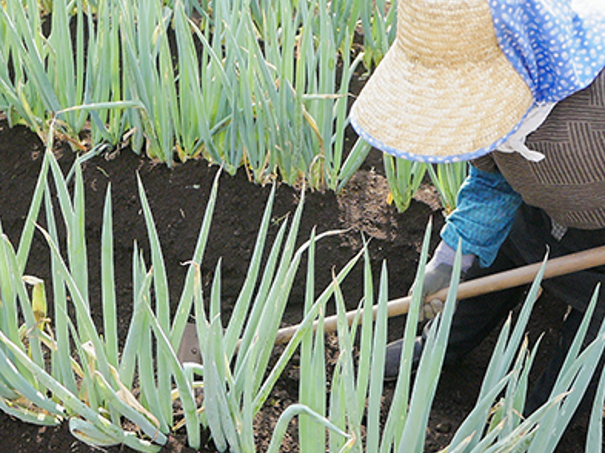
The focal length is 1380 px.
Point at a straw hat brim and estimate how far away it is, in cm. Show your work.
Pixel: (441, 107)
Endpoints: (351, 113), (531, 100)
Apparent span = sqrt((531 - 351)^2 + (113 - 100)^2) = 180 px
True span: about 32.9 cm
Depth = focal length * true span / apparent span = 1380 * 32.9 / 180 = 252.2 cm
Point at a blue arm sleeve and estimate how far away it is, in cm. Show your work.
Pixel: (482, 214)
Endpoints: (470, 251), (496, 173)
Apparent span = sqrt((496 - 470)^2 + (251 - 173)^2) = 82 px
True span: about 18.4 cm
Depth = focal length * true span / apparent span = 1380 * 18.4 / 82 = 309.7 cm
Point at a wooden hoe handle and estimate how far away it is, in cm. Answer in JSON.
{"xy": [521, 276], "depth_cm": 298.8}
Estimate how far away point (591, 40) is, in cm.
253.6
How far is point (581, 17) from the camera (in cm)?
253.7
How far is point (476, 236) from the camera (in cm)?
307.4
